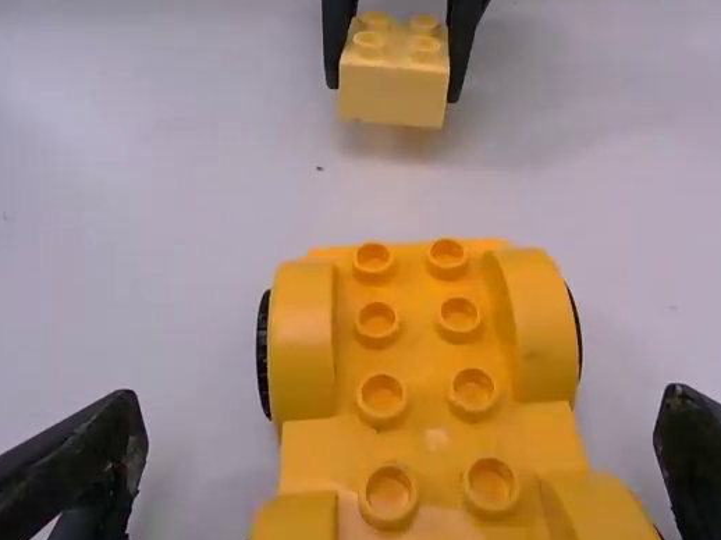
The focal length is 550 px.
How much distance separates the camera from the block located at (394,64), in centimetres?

Around 15.9 cm.

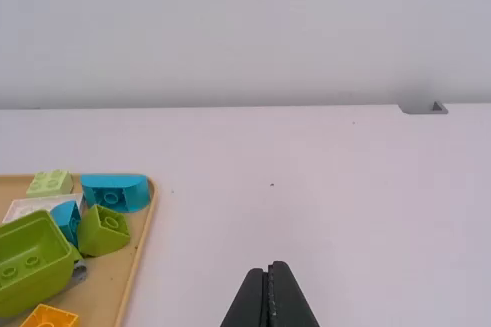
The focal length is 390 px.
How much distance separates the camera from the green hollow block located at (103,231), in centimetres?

Around 32.4 cm.

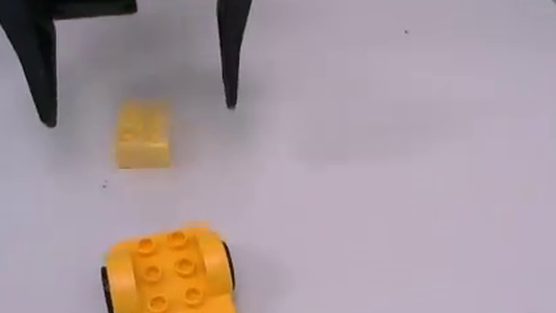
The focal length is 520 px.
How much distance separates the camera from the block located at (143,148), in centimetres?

Around 30.7 cm.

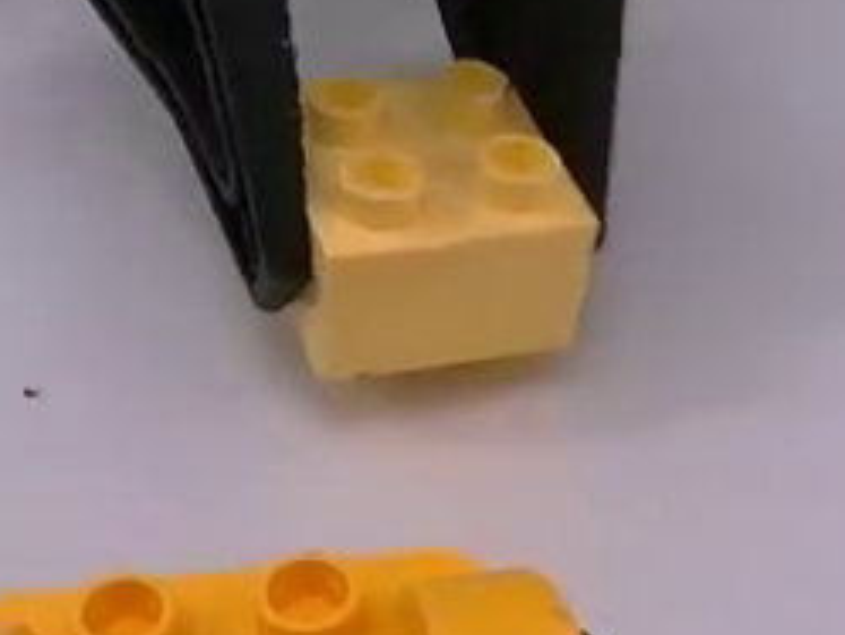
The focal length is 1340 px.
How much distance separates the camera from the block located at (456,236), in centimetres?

Around 15.1 cm.

